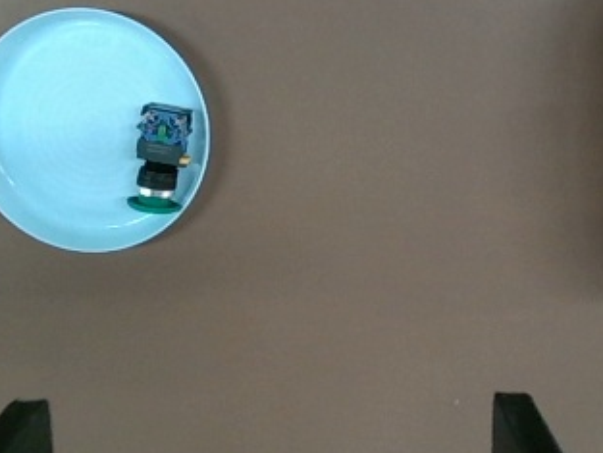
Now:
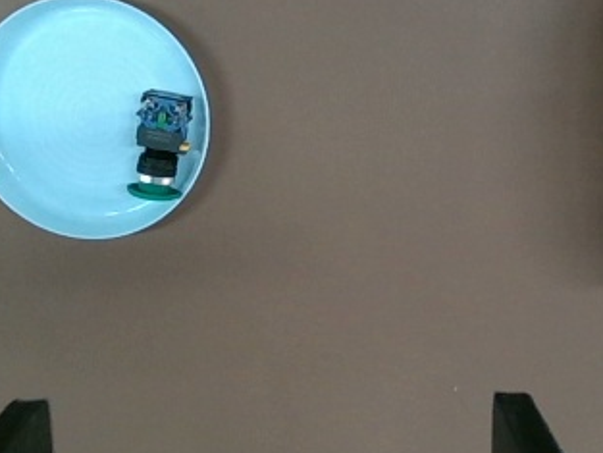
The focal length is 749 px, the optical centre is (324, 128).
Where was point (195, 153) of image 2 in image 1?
[195, 166]
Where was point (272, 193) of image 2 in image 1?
[272, 206]
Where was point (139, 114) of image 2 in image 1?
[140, 127]
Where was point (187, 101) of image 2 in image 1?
[187, 114]
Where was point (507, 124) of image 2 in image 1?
[507, 136]
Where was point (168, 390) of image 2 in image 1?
[168, 403]
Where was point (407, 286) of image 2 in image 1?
[407, 298]
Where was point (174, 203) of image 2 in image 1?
[174, 216]
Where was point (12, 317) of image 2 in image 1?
[12, 330]
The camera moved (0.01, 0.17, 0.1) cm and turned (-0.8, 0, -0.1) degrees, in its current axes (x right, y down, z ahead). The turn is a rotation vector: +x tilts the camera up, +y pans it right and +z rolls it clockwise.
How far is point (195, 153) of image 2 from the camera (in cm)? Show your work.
Same point in image 1: (195, 166)
Lens distortion: small
Without the rotation = (195, 166) rotated by (0.8, 0, 0.1) degrees = (195, 155)
Shift in y = 155 - 153 = 2 px, too small to triangulate
Estimated depth: about 55.8 cm
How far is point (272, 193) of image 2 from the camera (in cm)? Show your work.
Same point in image 1: (272, 206)
Lens distortion: small
Without the rotation = (272, 206) rotated by (0.8, 0, 0.1) degrees = (272, 195)
Shift in y = 195 - 193 = 2 px, too small to triangulate
Estimated depth: about 57.6 cm
